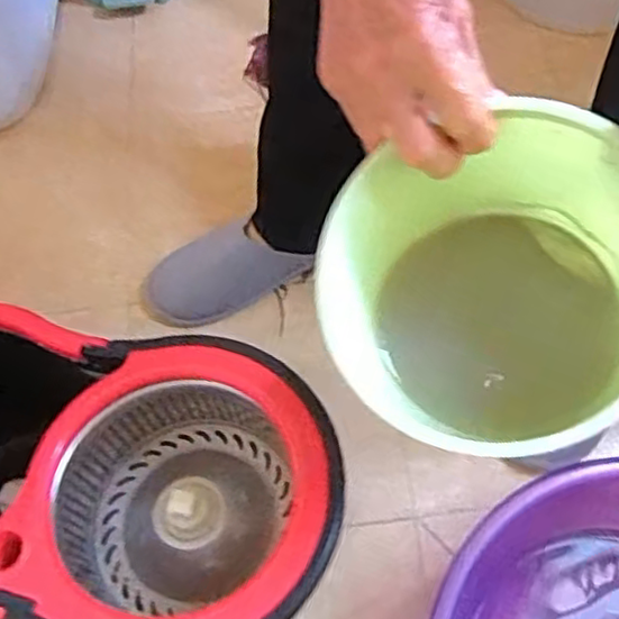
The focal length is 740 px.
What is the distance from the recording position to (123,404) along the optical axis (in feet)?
1.972

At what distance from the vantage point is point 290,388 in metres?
0.572

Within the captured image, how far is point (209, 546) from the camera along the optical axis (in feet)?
1.960

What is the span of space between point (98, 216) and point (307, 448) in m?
0.516

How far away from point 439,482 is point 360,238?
0.414 meters

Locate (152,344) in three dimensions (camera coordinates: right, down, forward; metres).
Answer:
(-0.126, 0.029, 0.604)

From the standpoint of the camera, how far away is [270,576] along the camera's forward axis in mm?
505

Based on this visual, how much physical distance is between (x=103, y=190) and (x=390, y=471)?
51.0 centimetres

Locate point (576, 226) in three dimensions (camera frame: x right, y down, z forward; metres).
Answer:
(0.181, -0.056, 0.490)

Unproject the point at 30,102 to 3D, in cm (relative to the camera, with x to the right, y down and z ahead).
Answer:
(-37.8, -28.1, 103.4)

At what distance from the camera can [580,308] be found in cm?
49.8

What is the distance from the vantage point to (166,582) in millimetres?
602

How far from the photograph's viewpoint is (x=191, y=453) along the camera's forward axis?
2.178ft

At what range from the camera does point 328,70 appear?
0.393 meters

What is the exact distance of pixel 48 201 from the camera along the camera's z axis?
95.6cm
